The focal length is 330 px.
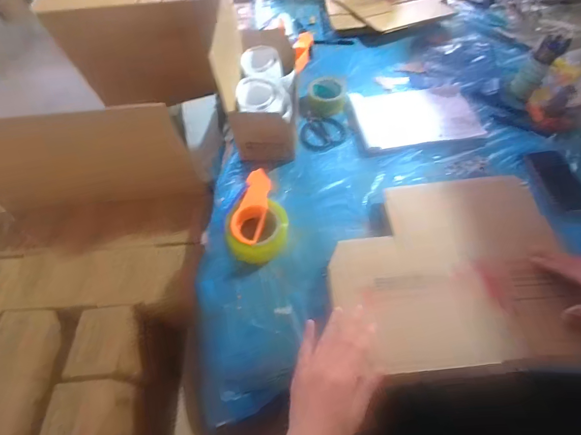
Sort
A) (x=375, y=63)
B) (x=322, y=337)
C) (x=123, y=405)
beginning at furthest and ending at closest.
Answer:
(x=375, y=63) → (x=123, y=405) → (x=322, y=337)

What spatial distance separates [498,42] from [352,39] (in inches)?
17.35

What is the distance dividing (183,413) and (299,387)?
0.288 metres

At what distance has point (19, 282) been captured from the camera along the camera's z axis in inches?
30.66

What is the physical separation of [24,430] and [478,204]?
89.3 centimetres

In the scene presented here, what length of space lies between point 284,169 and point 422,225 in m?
0.308

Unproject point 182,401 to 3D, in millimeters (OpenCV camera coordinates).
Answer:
(-182, 314, 591)

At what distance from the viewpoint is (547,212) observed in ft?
2.258

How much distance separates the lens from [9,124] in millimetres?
867

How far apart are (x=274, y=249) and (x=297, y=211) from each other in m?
0.092

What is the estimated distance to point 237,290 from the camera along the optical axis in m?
0.591

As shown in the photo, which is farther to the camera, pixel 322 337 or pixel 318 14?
pixel 318 14

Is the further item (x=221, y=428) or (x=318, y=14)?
(x=318, y=14)

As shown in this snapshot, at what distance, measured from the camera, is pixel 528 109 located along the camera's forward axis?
0.805 m

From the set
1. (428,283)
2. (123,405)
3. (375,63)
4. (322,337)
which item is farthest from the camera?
(375,63)

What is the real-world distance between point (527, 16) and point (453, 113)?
625mm

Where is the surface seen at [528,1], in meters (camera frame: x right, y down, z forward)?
(0.808, -0.733, 1.048)

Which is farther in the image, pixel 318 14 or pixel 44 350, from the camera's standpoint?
pixel 318 14

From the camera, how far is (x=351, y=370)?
0.404 m

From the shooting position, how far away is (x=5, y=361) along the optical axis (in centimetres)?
67.5

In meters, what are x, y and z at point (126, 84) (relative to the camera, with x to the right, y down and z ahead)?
(-0.517, -0.424, 1.064)

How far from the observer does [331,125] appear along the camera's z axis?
0.788 m

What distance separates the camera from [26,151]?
0.886 meters
